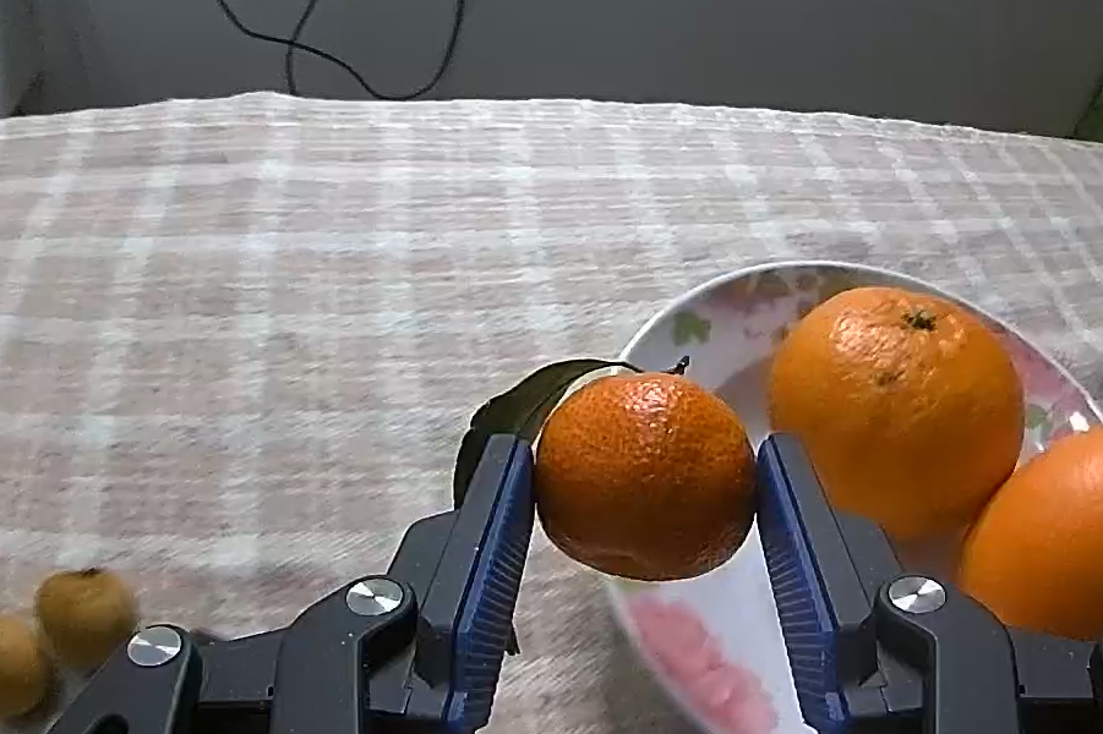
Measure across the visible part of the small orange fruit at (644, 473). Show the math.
True size ≈ 3.4 cm
Edge pixels: (644, 373), (644, 579)
Apparent size = 579 − 373 = 206 px
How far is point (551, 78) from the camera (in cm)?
65.6
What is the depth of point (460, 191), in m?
0.29
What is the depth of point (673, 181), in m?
0.32
